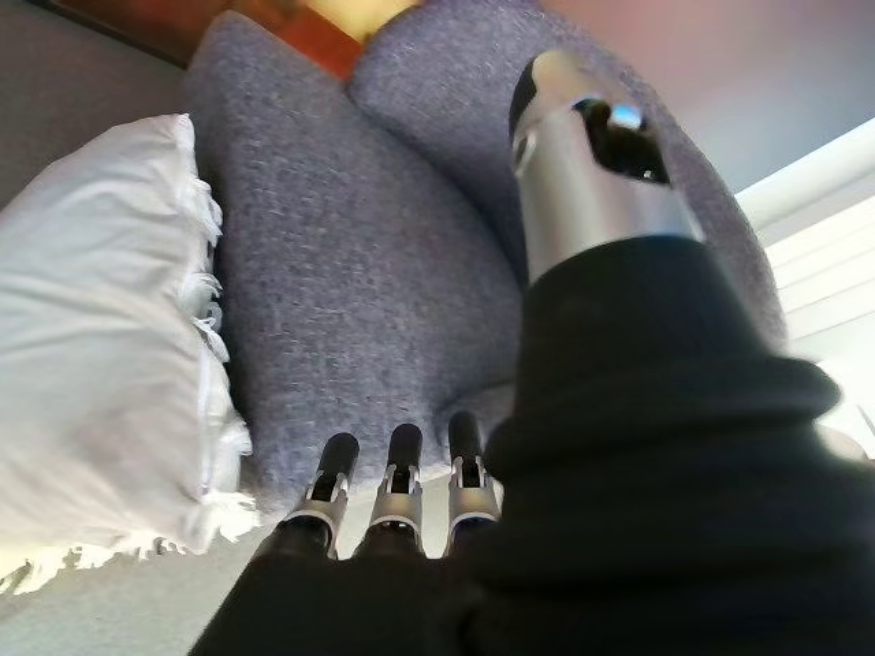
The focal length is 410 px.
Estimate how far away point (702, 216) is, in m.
0.666
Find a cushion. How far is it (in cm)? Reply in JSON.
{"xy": [103, 356], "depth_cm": 29.6}
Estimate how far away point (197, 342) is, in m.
0.323
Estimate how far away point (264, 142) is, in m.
0.428
